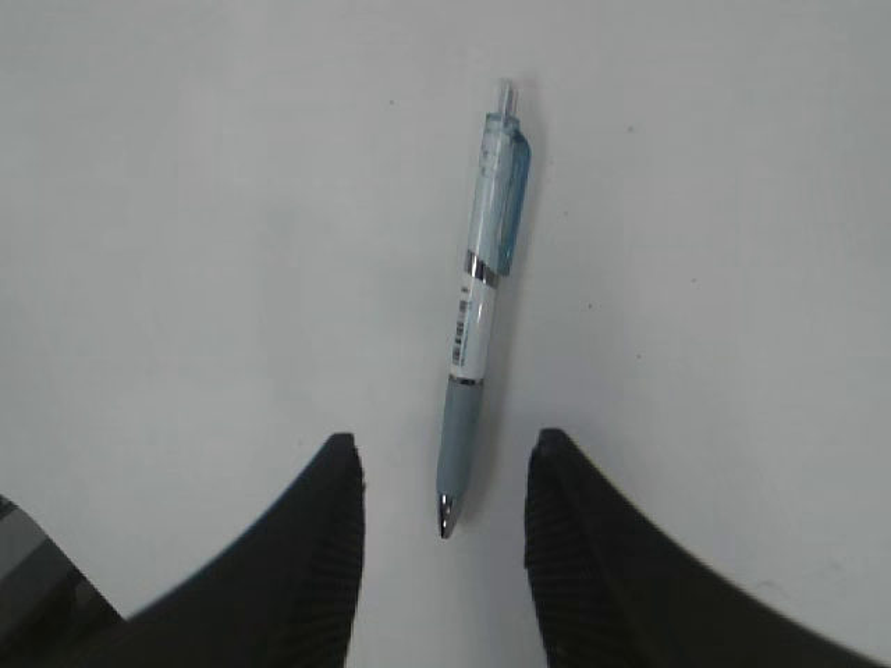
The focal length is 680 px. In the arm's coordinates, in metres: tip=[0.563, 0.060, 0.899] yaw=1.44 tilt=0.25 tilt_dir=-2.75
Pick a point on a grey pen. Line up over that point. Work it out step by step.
Grey pen: at (503, 173)
Where the gripper would land: (475, 322)
Error right in the image ≈ 0.008 m
Error up in the image ≈ 0.047 m
Image right, in the arm's axes = (cos(yaw), sin(yaw)) = (cos(1.44), sin(1.44)) = (0.130, 0.991)
Image up, in the arm's axes = (-sin(yaw), cos(yaw)) = (-0.991, 0.130)
Move = error right × image right + error up × image up = 0.008 × (0.130, 0.991) + 0.047 × (-0.991, 0.130) = (-0.046, 0.014) m
Target = tip + move = (0.563, 0.060) + (-0.046, 0.014) = (0.517, 0.074) m
Distance to move = √((-0.046)² + 0.014²) = 0.048 m
Lined up already (within 0.02 m)? 0.048 ≥ 0.02, so no
